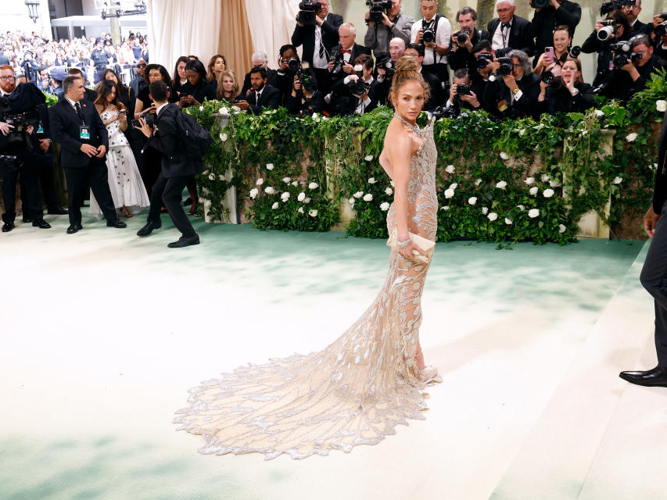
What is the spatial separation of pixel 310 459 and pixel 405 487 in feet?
1.52

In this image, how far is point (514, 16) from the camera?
7.60m

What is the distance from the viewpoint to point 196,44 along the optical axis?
9286 millimetres

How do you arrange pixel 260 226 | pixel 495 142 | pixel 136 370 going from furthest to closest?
pixel 260 226
pixel 495 142
pixel 136 370

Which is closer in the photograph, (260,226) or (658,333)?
(658,333)

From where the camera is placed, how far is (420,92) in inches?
126

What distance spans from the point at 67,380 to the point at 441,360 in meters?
2.20

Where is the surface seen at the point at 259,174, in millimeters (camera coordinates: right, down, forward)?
(-831, -855, 7622)

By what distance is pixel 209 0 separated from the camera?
9.30 m

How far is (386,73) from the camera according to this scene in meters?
7.14

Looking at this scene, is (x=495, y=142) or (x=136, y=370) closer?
(x=136, y=370)

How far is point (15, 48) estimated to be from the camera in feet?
36.6

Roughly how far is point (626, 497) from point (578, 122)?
14.6ft

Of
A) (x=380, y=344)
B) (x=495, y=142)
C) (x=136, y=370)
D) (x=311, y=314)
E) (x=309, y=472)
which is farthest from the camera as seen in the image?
(x=495, y=142)

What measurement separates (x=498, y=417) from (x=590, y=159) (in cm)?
369

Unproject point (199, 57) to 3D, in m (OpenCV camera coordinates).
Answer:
(-1.86, -2.67, 9.33)

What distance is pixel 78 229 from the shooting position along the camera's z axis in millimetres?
8085

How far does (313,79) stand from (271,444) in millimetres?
5478

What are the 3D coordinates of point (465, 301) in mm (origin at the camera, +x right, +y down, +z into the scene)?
(989, 383, 5013)

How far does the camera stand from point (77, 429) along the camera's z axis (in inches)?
132

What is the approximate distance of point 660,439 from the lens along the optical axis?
8.81 feet

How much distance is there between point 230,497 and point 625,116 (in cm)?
495
